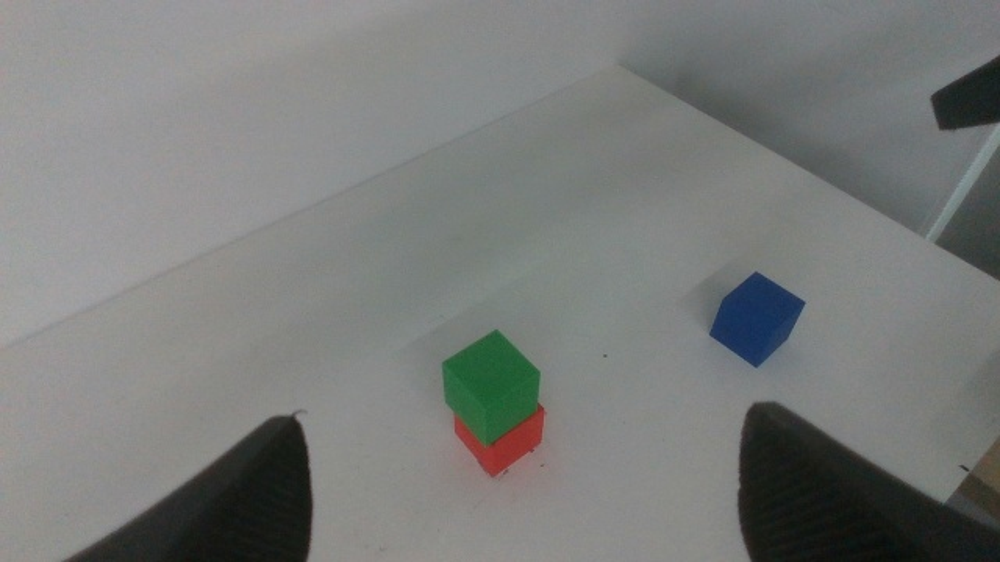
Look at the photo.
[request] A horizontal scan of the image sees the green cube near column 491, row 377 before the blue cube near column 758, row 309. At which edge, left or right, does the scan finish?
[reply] right
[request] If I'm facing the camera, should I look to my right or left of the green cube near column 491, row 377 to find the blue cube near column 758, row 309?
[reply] left
